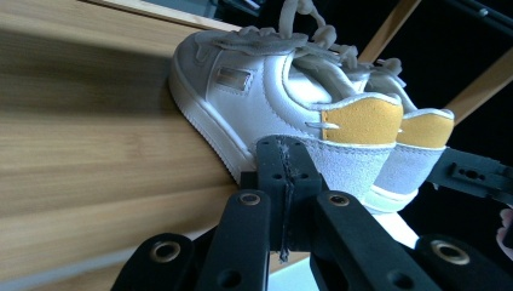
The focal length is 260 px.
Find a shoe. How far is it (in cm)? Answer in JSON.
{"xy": [260, 85], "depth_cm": 13.1}
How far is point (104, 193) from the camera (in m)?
0.11
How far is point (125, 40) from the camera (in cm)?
19.3
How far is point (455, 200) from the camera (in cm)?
84.0
